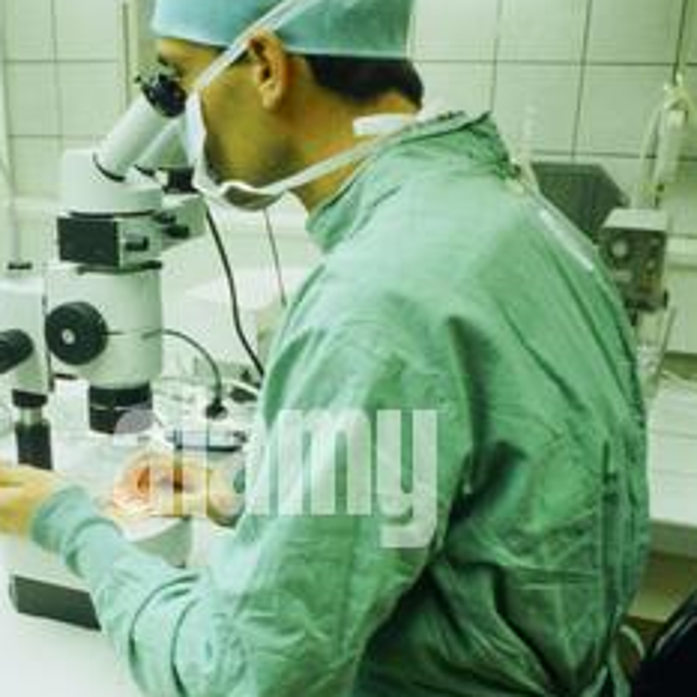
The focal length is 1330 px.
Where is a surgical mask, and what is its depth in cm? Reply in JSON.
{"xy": [237, 49], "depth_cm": 99.8}
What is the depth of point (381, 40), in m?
0.99
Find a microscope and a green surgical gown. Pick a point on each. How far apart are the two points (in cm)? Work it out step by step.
Microscope: at (100, 321), depth ~ 108.8 cm
Green surgical gown: at (363, 629), depth ~ 86.7 cm
Offset across the image ~ 30.5 cm
Depth offset = 108.8 - 86.7 = 22.1 cm
Distance = sqrt(offset across the image**2 + depth offset**2) = sqrt(30.5**2 + 22.1**2) = 37.7 cm
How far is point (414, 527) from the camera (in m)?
0.86
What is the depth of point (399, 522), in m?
0.86
